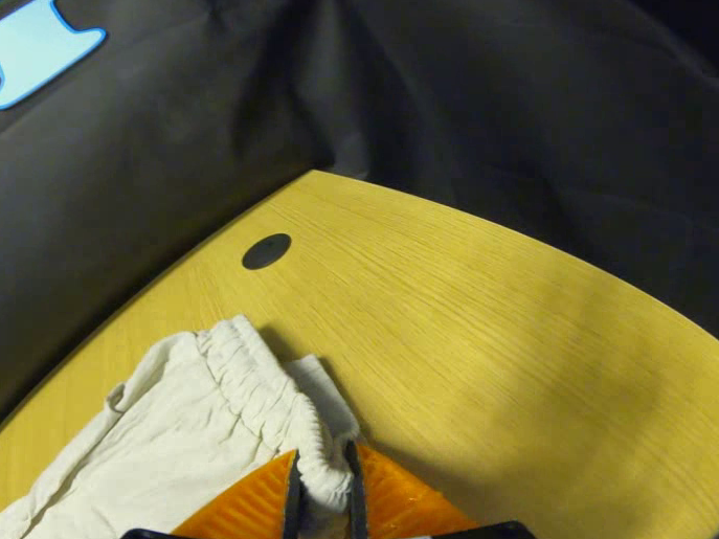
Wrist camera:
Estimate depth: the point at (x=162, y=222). 37.2 cm
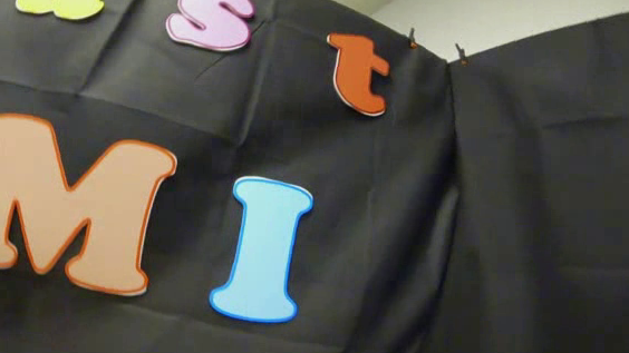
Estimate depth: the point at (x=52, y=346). 43.2 cm
